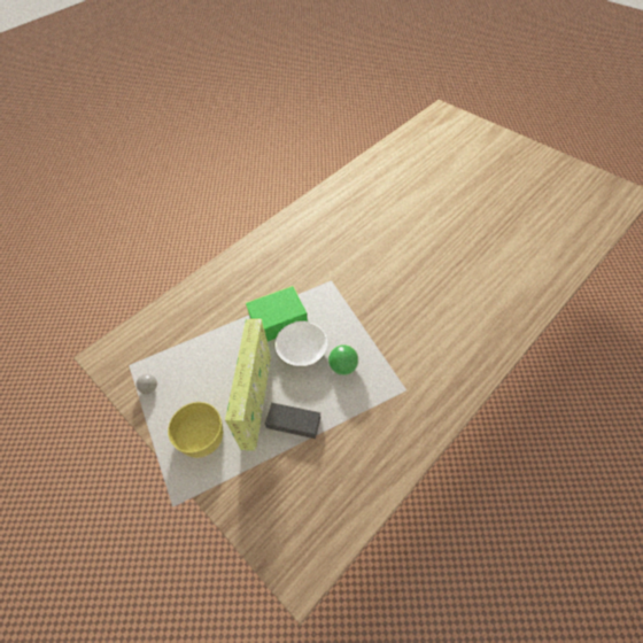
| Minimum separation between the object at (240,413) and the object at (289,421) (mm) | 13 |
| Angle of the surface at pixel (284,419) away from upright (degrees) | 90 |
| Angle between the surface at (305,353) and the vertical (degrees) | 90 |
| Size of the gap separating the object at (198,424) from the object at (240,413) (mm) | 34 |
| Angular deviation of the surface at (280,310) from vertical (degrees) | 90 |
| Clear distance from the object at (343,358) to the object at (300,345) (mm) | 11 |
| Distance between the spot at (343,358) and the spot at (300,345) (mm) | 132 |
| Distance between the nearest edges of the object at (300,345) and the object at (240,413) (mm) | 16 |
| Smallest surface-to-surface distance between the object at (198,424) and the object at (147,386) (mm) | 91 |
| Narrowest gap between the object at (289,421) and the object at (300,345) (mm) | 87 |
